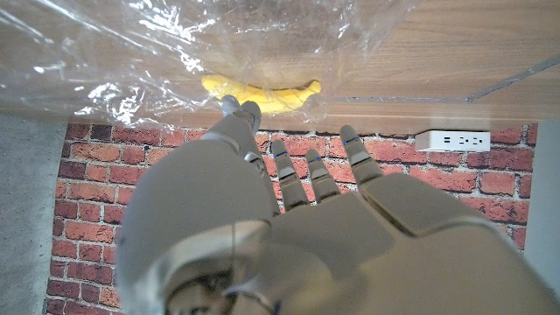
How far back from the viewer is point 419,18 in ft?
0.546

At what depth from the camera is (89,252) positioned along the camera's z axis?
723 millimetres

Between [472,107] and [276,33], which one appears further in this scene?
[472,107]

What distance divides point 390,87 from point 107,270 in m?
1.009

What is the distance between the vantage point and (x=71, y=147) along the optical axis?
0.742 m

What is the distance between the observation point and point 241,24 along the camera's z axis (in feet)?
0.584

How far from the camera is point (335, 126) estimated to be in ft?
1.766

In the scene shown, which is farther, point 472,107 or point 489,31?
point 472,107

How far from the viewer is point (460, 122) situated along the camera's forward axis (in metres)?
0.433

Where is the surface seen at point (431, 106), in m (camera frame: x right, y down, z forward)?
(0.286, -0.095, 0.357)

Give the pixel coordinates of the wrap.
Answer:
(132, 52)

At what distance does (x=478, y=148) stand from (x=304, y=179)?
448 millimetres

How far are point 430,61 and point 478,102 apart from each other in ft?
0.633

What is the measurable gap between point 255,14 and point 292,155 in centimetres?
48.1

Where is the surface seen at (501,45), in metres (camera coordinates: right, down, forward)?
(0.223, -0.106, 0.192)

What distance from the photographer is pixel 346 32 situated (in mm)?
185

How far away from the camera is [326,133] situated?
62.2 cm

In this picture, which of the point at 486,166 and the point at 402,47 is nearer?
the point at 402,47
